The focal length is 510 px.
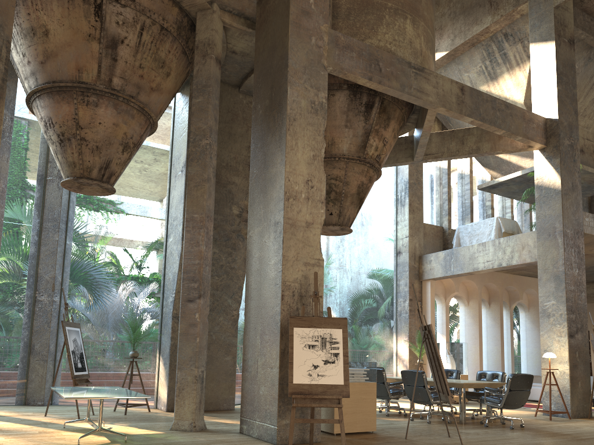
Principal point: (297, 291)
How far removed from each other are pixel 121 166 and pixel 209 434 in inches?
176

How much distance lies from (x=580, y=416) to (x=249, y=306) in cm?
736

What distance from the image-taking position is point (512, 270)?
50.7 ft

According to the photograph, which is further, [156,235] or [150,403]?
[150,403]

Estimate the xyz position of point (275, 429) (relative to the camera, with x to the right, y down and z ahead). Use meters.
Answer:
(-0.25, 1.66, 6.13)

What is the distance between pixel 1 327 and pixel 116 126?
3732 centimetres

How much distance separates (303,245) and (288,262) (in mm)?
326

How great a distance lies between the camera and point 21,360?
33.3 meters

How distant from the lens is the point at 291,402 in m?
6.23

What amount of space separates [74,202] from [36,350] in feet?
96.3

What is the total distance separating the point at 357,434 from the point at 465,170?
11539mm

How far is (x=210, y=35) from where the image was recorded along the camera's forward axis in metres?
7.79

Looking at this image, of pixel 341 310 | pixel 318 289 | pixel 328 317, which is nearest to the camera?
pixel 328 317

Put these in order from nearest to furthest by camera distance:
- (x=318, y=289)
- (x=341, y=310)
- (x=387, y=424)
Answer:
(x=318, y=289) → (x=387, y=424) → (x=341, y=310)

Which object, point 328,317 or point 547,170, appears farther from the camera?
point 547,170

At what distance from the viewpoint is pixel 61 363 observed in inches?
1367

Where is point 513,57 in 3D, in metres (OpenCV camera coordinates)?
(5.49, -5.94, 12.95)

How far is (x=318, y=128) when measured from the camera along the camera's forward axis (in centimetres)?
685

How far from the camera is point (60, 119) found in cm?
758

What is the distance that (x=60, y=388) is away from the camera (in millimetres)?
6925

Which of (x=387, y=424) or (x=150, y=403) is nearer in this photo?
(x=387, y=424)

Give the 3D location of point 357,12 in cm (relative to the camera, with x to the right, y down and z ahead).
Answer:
(105, -489, 893)

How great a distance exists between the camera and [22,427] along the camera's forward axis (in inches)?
273
